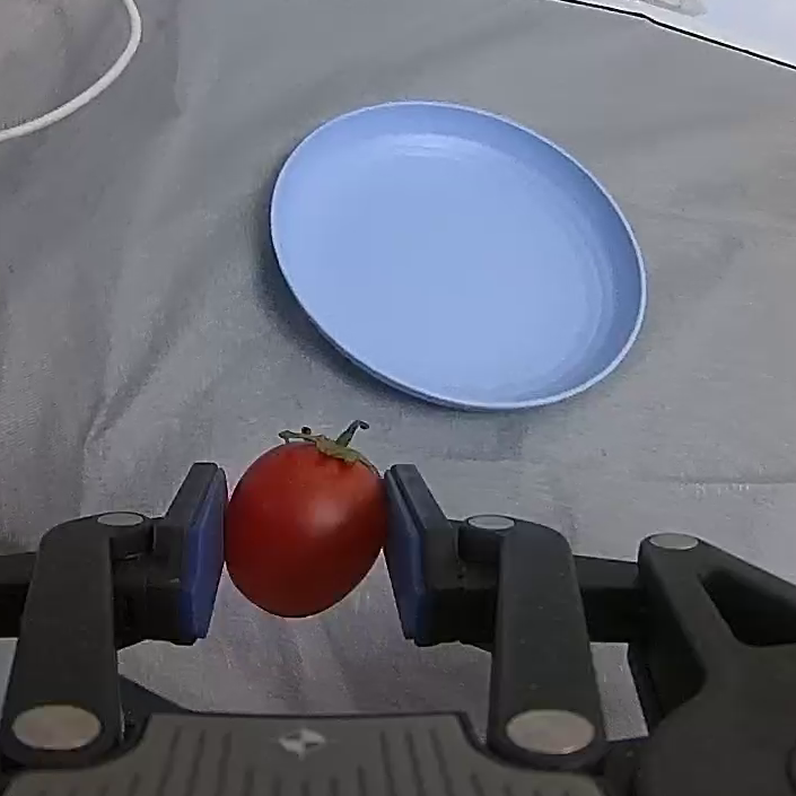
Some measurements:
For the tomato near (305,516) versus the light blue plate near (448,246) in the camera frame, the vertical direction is down.
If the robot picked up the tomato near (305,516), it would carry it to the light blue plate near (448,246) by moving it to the right in the frame.
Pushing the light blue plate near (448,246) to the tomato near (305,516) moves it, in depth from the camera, closer
